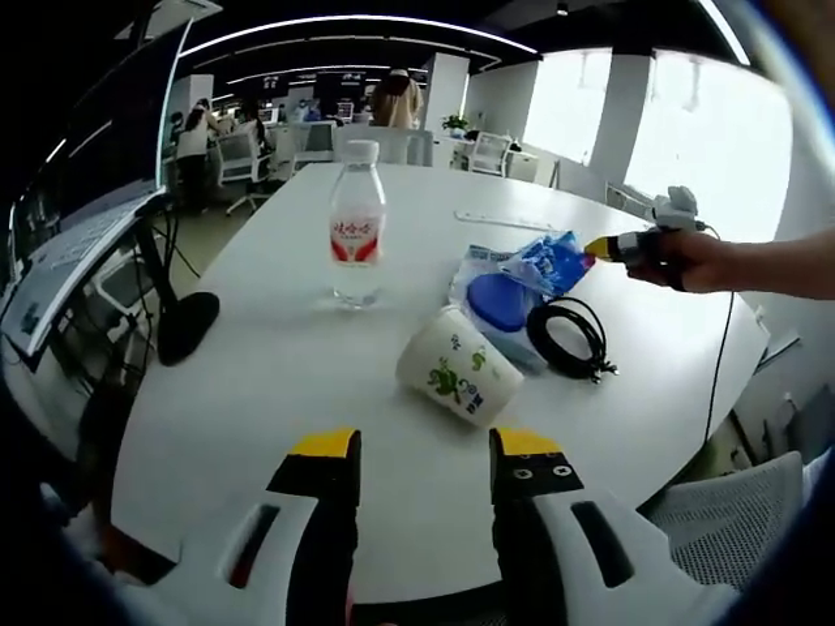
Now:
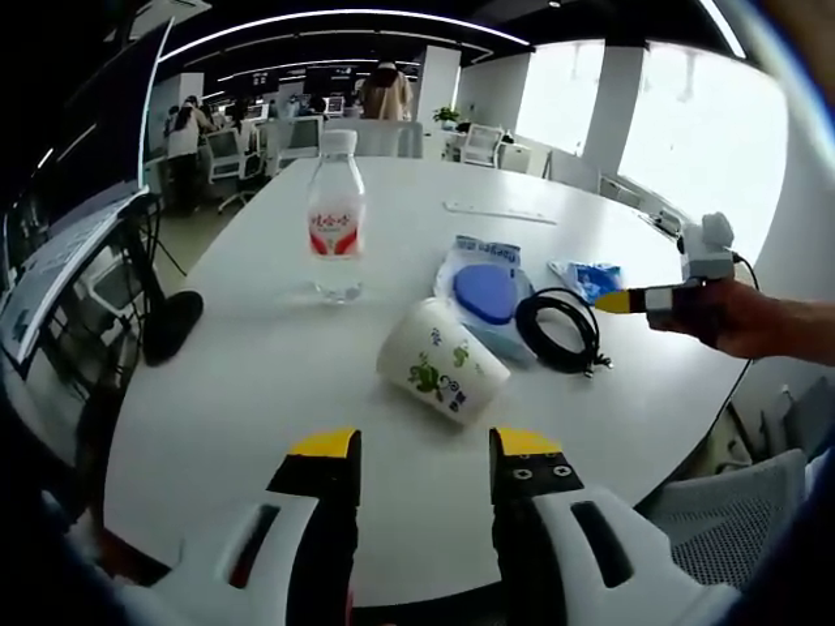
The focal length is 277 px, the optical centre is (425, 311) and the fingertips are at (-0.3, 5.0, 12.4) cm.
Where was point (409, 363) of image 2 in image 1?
[429, 367]
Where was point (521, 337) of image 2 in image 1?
[532, 344]
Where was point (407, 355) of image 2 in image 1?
[428, 359]
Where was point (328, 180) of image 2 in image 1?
[350, 189]
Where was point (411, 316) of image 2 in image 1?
[432, 322]
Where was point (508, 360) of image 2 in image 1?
[521, 366]
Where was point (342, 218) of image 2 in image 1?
[364, 226]
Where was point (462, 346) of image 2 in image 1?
[480, 351]
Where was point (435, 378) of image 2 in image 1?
[453, 382]
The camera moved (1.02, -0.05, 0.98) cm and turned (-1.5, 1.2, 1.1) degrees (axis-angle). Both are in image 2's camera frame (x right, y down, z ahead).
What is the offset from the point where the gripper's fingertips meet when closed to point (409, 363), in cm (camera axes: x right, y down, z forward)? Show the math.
In image 1: (429, 367)
Lens distortion: too large to triangulate
Depth by eye ≈ 18.4 cm
Right of the camera = (x - centre x) * depth / focal length = (409 - 425) * 18.4 / 277 = -1.1 cm
Down from the camera = (y - centre y) * depth / focal length = (363 - 311) * 18.4 / 277 = 3.5 cm
Offset = (right, down, depth) - fingertips = (-1.1, 3.5, 18.4) - (-0.3, 5.0, 12.4) = (-0.8, -1.5, 6.0) cm
Would the fingertips close on that exact spot? no
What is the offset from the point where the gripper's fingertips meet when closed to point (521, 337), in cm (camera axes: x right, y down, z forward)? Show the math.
In image 1: (532, 344)
Lens distortion: small
Corrected for the turn = (532, 344) rotated by (1.5, -1.2, -1.1) degrees = (526, 334)
Shift in x = 526 - 521 = 5 px, too small to triangulate
Depth by eye ≈ 27.1 cm
Right of the camera ≈ 9.8 cm
Down from the camera ≈ 2.7 cm
Offset = (right, down, depth) - fingertips = (9.8, 2.7, 27.1) - (-0.3, 5.0, 12.4) = (10.1, -2.3, 14.7) cm
Would the fingertips close on that exact spot? no
